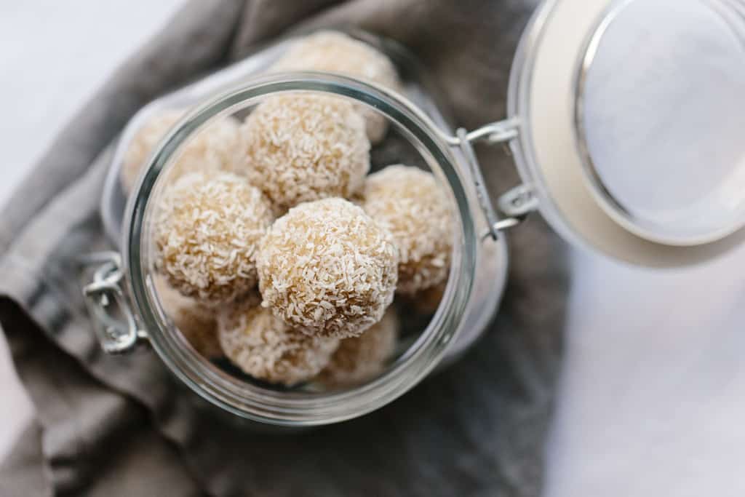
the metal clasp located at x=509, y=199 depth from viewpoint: 32.3 cm
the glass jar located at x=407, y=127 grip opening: 11.1 cm
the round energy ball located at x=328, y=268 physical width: 3.5 cm
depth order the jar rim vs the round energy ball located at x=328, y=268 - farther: the jar rim
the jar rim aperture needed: 10.1 cm
